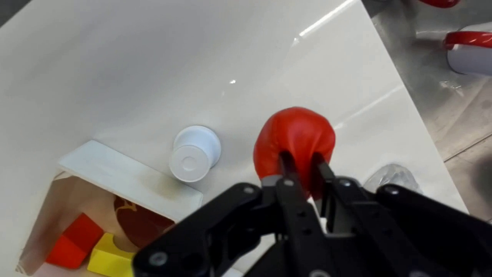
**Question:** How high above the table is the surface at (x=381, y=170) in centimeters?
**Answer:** About 0.0 centimetres

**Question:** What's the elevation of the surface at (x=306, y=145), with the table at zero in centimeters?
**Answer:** About 13.4 centimetres

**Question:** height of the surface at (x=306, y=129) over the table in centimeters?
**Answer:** About 12.9 centimetres

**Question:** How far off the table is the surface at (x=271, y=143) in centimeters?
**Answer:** About 12.8 centimetres

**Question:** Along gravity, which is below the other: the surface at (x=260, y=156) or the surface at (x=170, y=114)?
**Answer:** The surface at (x=170, y=114)

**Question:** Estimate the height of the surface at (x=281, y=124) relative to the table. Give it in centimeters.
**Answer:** About 12.6 centimetres

